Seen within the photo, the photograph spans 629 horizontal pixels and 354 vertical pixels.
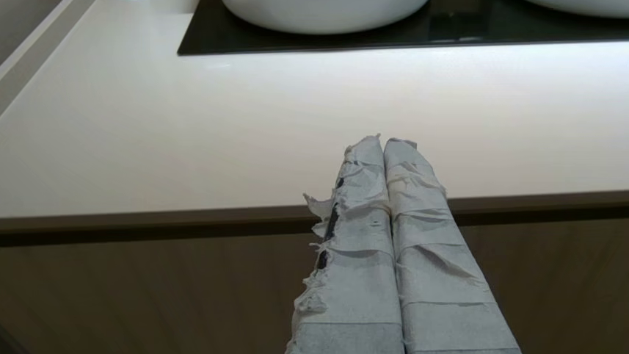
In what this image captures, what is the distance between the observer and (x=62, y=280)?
1.639 feet

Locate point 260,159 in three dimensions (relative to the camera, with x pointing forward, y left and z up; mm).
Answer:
(473, 51, 17)

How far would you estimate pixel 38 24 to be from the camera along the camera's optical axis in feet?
2.421

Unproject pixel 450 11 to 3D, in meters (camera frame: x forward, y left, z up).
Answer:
(0.696, -0.201, 0.244)

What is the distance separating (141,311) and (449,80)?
0.440 meters

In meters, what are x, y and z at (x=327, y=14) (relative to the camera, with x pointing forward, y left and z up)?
(0.618, -0.018, 0.209)

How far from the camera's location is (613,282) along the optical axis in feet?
1.623

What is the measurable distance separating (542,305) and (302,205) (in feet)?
1.032

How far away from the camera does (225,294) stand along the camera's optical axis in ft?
1.670

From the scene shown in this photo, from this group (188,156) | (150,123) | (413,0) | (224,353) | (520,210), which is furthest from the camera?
(413,0)

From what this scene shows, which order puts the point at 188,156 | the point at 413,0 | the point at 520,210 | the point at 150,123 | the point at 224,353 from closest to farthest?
the point at 520,210
the point at 188,156
the point at 150,123
the point at 224,353
the point at 413,0

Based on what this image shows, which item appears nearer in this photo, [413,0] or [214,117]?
[214,117]

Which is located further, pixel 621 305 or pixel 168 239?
pixel 621 305

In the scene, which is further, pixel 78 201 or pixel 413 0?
pixel 413 0

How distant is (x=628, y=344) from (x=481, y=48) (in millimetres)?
431

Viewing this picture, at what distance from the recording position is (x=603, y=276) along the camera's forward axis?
19.24 inches

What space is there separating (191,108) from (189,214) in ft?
0.533

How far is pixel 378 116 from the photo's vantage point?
518 mm

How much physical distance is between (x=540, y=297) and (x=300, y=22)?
0.447m

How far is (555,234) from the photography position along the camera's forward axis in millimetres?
445

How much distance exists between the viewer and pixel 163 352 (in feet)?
1.966

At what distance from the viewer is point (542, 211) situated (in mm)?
439

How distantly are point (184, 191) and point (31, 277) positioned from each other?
0.199 metres
